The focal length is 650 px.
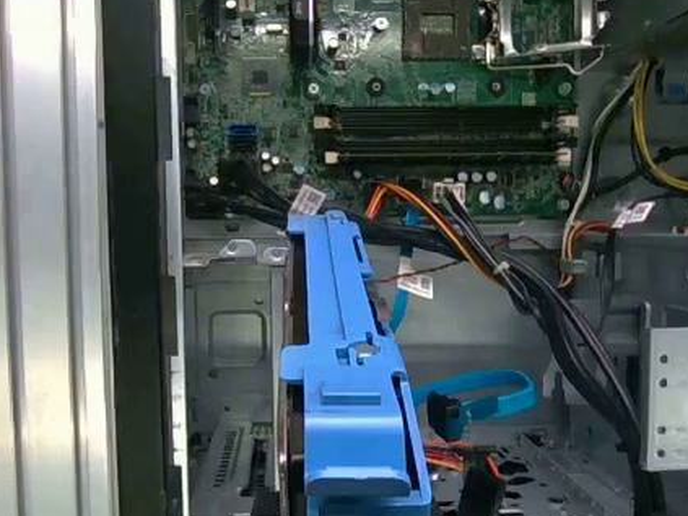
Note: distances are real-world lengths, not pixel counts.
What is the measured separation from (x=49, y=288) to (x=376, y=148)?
228 mm

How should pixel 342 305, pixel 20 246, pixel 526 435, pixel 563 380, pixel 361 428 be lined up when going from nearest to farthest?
pixel 361 428 → pixel 342 305 → pixel 563 380 → pixel 20 246 → pixel 526 435

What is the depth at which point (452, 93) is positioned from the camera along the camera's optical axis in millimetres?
407

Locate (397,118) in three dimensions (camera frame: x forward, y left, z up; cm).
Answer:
(39.6, -3.2, 8.5)

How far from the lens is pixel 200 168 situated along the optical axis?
1.286 ft

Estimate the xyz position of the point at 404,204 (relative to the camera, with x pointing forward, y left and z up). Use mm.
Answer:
(379, -34, 31)

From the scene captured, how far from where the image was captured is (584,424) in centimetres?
40.9

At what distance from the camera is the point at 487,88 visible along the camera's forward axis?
0.41 metres

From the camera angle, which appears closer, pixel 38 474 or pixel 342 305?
pixel 342 305

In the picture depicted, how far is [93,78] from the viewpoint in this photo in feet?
1.33

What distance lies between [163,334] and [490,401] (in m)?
0.12

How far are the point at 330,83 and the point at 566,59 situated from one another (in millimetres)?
143

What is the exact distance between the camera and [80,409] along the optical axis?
0.41 m

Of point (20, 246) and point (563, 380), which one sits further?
point (20, 246)

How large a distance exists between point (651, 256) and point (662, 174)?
0.08 meters

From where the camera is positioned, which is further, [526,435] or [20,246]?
[526,435]

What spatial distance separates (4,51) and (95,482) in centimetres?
28.7

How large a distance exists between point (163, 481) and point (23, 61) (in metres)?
0.29

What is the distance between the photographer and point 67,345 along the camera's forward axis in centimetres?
41.0

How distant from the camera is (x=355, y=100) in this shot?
40.1 cm

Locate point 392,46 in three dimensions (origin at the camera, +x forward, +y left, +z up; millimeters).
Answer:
(402, -30, 130)

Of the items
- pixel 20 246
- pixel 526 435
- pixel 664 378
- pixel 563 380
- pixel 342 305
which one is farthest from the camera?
pixel 526 435

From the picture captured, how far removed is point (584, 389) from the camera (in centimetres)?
31.3
